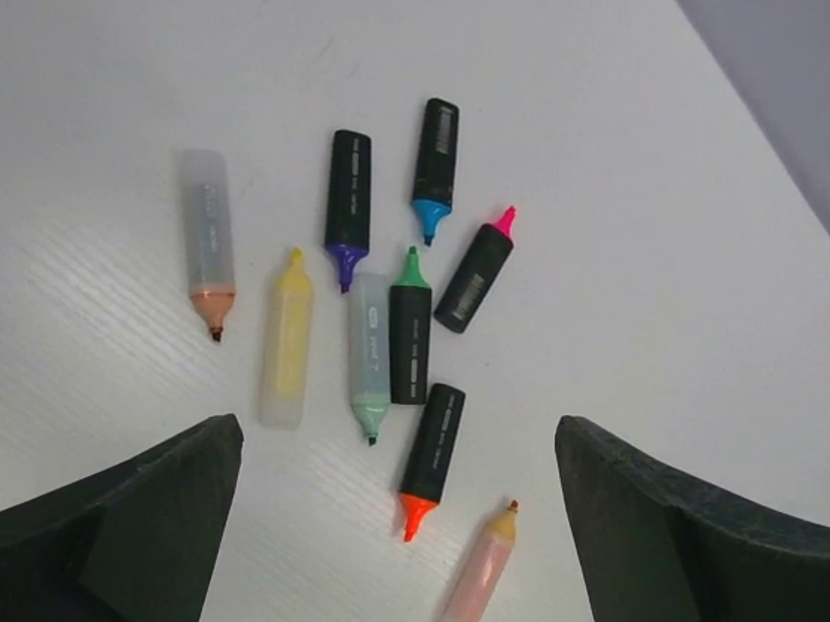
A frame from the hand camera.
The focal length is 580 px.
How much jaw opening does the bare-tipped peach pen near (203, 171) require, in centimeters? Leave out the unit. 2.3
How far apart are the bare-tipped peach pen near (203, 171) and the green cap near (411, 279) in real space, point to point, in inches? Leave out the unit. 5.2
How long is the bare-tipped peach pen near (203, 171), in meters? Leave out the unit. 0.105
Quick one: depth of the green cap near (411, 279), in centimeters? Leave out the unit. 36.0
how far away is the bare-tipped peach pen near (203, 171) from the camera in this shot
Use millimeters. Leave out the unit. 318
